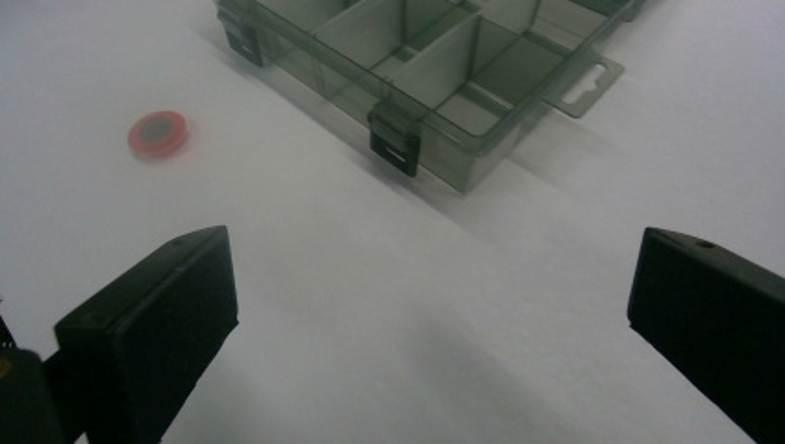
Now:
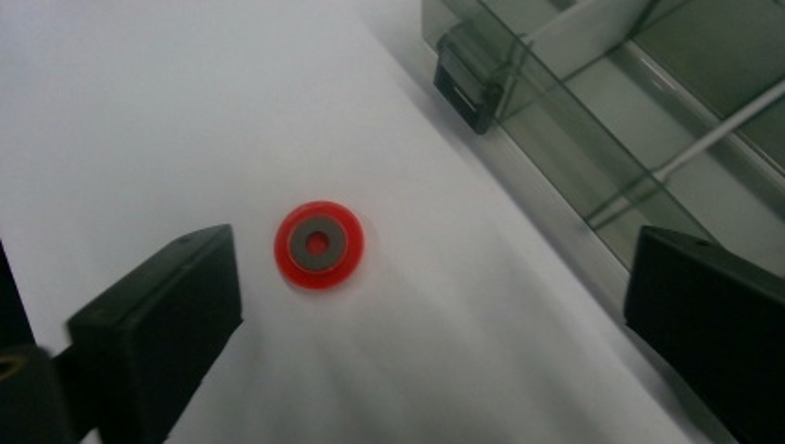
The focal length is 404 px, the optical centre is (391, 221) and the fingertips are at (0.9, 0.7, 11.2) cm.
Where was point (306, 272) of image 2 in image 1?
[147, 146]
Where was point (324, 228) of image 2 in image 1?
[162, 122]
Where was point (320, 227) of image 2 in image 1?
[159, 122]
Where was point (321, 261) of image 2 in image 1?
[157, 138]
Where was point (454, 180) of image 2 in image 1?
[248, 94]
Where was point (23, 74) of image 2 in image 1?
out of view
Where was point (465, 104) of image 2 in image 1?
[244, 49]
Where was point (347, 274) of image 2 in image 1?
[176, 147]
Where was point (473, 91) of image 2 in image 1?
[240, 35]
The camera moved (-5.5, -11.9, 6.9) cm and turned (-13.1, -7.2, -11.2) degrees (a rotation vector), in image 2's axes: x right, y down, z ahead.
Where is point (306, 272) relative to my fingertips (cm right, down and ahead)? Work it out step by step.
In image 1: (147, 146)
Lens distortion: small
Corrected for the turn = (147, 146) rotated by (13.1, 7.2, 11.2) degrees = (223, 10)
Parallax in y = 10 − 272 = -262 px
Pixels from centre = 10 − 221 = -211 px
Depth = (focal length × move down − pixels from centre × move ahead) ÷ parallax = (404 × (-11.9) − (-211) × 6.9) ÷ (-262) = (-4807.6 − (-1455.9)) ÷ (-262) = -3351.7 ÷ (-262) = 12.8 cm
Right of the camera = (x − centre x) × depth ÷ focal length = (306 − 391) × 12.8 ÷ 404 = -2.7 cm
Down from the camera = (y − centre y) × depth ÷ focal length = (272 − 221) × 12.8 ÷ 404 = 1.6 cm
Offset = (right, down, depth) − fingertips = (-2.7, 1.6, 12.8) − (0.9, 0.7, 11.2) = (-3.6, 0.9, 1.6) cm
Is that point where the fingertips would close? maybe
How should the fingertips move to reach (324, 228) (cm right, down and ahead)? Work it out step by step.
In image 1: (162, 122)
Lens distortion: small
Corrected for the turn = (162, 122) rotated by (13.1, 7.2, 11.2) degrees = (239, -15)
Parallax in y = -15 − 228 = -243 px
Pixels from centre = -15 − 221 = -236 px
Depth = (focal length × move down − pixels from centre × move ahead) ÷ parallax = (404 × (-11.9) − (-236) × 6.9) ÷ (-243) = (-4807.6 − (-1628.4)) ÷ (-243) = -3179.2 ÷ (-243) = 13.1 cm
Right of the camera = (x − centre x) × depth ÷ focal length = (324 − 391) × 13.1 ÷ 404 = -2.2 cm
Down from the camera = (y − centre y) × depth ÷ focal length = (228 − 221) × 13.1 ÷ 404 = 0.2 cm
Offset = (right, down, depth) − fingertips = (-2.2, 0.2, 13.1) − (0.9, 0.7, 11.2) = (-3.1, -0.5, 1.9) cm
Is that point where the fingertips would close? no
